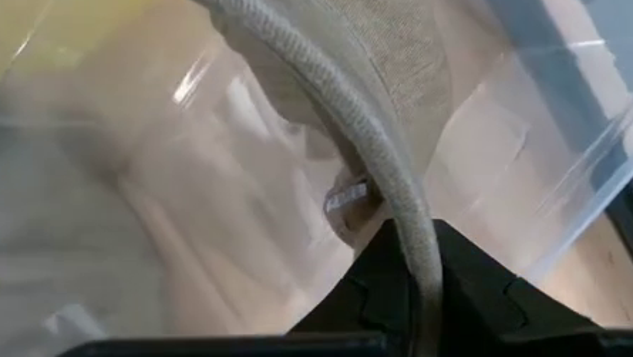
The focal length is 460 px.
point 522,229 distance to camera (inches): 10.5
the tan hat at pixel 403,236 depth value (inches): 3.2
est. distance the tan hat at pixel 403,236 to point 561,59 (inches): 8.6
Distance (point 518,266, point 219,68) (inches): 8.5
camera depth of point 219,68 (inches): 10.9
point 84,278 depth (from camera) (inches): 11.6
